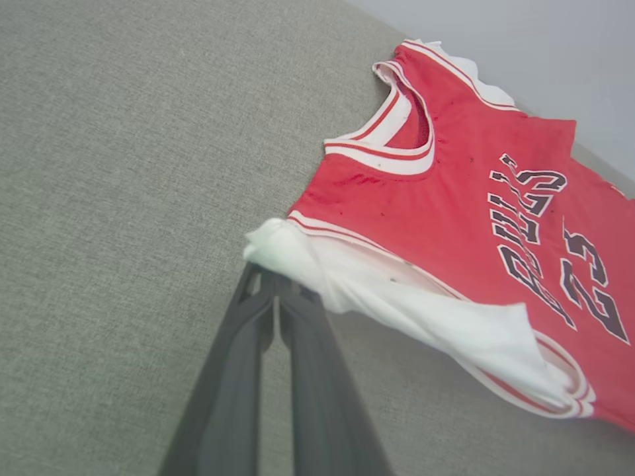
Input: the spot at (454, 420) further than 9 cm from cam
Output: Yes.
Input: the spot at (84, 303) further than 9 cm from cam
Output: Yes.
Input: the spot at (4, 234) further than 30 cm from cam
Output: No.
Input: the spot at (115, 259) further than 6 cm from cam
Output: Yes.
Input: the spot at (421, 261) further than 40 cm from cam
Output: No.
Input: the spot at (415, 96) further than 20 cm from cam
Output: Yes.
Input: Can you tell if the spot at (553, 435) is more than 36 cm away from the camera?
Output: No.
